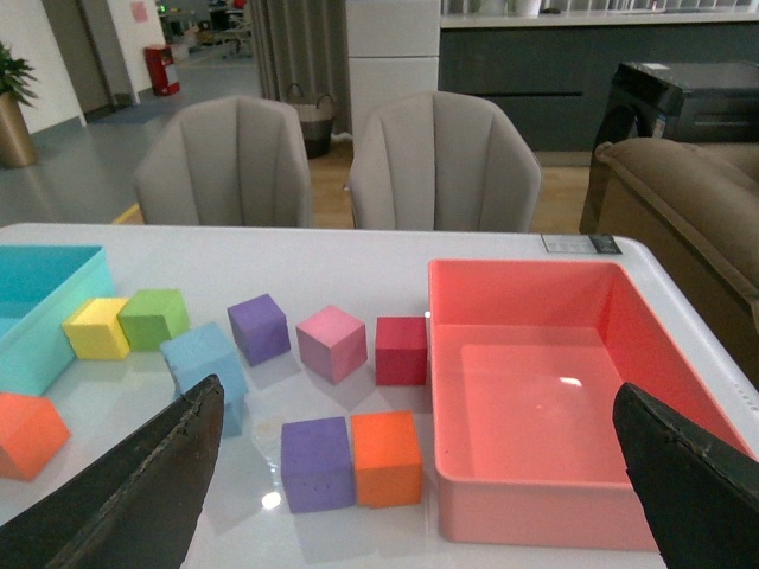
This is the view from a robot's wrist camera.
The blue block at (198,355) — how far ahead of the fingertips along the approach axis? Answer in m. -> That'd be 0.311 m.
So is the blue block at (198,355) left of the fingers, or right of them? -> Should be left.
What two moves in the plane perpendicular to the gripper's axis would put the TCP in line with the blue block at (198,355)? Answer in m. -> You'd move 0.196 m left and 0.232 m down.
